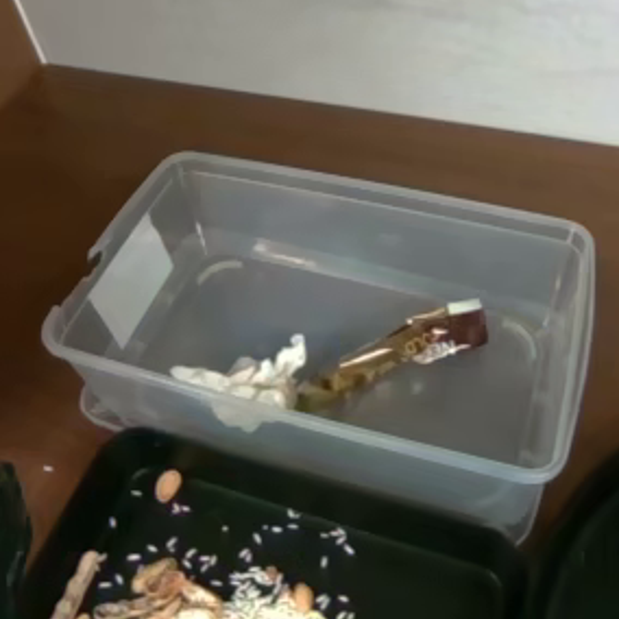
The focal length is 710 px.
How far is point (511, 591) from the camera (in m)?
0.406
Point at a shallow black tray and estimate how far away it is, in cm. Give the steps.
Pixel: (430, 583)
Edge pixels: (53, 533), (495, 533)
Span in the image = 495 - 53 = 442 px
Real span ≈ 26.1 cm
Distance from the camera = focal length × real span / span in the image = 710 × 26.1 / 442 = 41.9 cm
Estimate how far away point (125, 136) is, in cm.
71.6
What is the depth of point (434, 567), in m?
0.423
